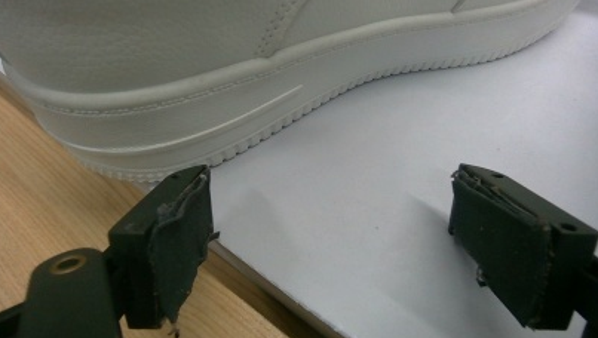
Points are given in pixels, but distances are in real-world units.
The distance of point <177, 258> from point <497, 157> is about 4.7in.
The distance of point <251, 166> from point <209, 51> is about 1.8in.
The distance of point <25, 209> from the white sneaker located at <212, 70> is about 4.2in.
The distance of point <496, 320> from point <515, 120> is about 3.4in.
